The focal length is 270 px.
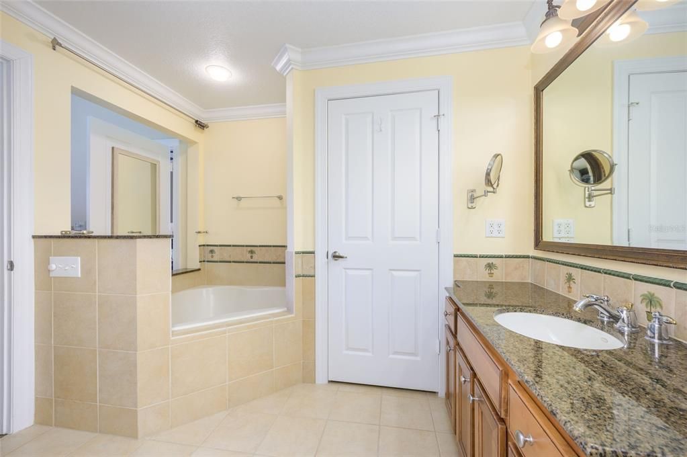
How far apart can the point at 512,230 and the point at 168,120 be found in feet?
9.88

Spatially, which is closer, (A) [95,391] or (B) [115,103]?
(A) [95,391]

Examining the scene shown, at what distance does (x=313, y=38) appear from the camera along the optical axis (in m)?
1.82

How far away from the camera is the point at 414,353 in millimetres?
1858

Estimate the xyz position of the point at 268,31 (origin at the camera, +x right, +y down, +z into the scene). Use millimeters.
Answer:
(-480, -1269, 1751)

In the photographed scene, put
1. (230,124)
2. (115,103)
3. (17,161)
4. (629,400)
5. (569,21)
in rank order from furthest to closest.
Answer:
(230,124) → (115,103) → (17,161) → (569,21) → (629,400)

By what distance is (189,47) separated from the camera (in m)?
1.89

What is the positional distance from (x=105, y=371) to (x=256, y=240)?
156 cm

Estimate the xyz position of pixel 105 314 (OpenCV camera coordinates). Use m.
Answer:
(-1.29, 0.47, 1.47)

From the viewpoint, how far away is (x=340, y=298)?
1949 mm

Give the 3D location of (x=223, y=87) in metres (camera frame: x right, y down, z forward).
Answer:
(-1.06, -1.26, 2.42)

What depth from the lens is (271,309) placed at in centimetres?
198

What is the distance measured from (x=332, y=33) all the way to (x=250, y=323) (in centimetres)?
197

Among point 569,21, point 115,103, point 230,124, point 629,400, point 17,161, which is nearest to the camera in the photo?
point 629,400

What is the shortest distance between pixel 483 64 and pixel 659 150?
4.00ft

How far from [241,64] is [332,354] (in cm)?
228

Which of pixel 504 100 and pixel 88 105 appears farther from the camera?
pixel 88 105

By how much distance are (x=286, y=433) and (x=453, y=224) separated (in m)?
1.58

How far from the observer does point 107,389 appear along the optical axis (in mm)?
1484

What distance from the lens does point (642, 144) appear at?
0.94 metres

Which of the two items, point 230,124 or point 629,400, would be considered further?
point 230,124

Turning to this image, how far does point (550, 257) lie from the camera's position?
5.00 feet

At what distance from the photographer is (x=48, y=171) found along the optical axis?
1597 millimetres
